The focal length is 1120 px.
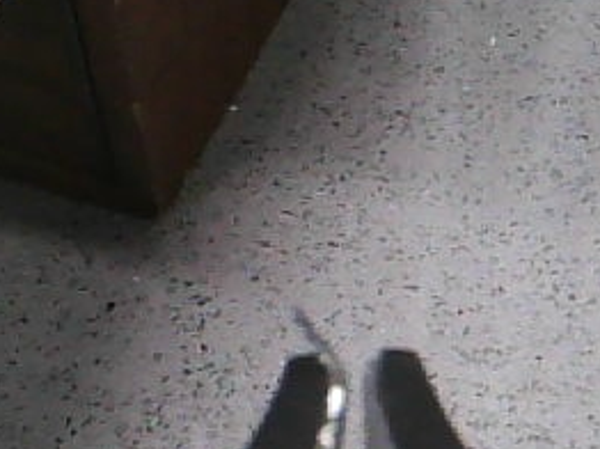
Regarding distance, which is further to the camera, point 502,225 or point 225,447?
point 502,225

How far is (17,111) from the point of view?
326mm

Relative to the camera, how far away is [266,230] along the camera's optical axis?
1.128 ft

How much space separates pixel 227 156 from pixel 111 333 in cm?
6.9

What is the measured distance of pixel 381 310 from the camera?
32.7 centimetres

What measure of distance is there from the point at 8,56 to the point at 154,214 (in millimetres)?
68

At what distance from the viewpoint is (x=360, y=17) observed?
15.59 inches

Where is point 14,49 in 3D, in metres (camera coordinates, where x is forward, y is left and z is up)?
(0.301, 0.076, 0.047)

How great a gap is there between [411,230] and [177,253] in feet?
0.232

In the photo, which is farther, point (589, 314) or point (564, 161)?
point (564, 161)

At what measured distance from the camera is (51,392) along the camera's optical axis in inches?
12.49

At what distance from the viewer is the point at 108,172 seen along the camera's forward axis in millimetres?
335

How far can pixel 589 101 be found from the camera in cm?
36.9

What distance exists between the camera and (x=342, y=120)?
36.8 cm

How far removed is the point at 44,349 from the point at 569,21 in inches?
8.25

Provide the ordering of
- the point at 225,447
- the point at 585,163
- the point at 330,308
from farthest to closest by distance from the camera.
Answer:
the point at 585,163, the point at 330,308, the point at 225,447

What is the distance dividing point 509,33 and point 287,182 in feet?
0.331

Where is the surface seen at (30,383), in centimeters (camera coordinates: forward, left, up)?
(31.9, 7.4, -4.3)

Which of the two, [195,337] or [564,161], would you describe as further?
[564,161]

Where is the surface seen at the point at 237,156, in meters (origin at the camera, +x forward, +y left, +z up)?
(0.360, 0.020, 0.022)

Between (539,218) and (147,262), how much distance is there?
0.120m

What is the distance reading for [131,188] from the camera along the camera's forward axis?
0.337 meters

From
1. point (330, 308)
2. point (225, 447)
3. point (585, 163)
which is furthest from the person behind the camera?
point (585, 163)
